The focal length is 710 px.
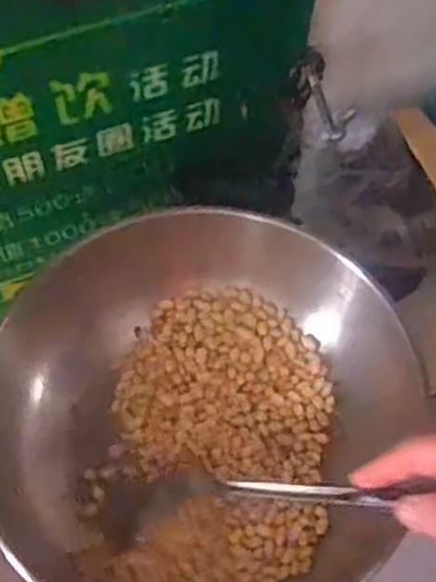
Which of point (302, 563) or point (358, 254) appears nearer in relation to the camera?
point (302, 563)

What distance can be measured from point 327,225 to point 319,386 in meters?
0.143

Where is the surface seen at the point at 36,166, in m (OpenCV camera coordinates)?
(-0.135, -0.091, 0.544)

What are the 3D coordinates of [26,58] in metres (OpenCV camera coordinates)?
(-0.119, -0.143, 0.466)

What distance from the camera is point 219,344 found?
0.593 m

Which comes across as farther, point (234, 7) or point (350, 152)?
point (350, 152)

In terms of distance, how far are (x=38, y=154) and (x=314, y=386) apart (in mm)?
279

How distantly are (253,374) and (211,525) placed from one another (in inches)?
5.28

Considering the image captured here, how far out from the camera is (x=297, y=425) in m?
0.575

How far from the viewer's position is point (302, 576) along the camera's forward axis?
0.508 meters

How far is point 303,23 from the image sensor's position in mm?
530

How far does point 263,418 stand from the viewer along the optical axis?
1.900 ft

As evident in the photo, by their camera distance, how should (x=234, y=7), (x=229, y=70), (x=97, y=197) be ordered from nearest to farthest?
(x=234, y=7)
(x=229, y=70)
(x=97, y=197)

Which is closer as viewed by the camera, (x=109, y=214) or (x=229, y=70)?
(x=229, y=70)

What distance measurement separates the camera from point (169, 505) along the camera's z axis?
504mm

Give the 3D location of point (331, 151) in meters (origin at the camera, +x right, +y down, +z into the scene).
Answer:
(0.096, -0.116, 0.614)

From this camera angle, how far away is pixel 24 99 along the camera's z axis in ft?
1.604

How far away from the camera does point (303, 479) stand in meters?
0.548

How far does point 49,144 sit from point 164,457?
249mm

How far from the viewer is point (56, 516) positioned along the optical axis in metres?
0.522

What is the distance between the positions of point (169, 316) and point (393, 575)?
28.6 centimetres

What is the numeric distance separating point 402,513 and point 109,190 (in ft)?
1.164

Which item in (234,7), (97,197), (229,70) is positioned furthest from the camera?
(97,197)
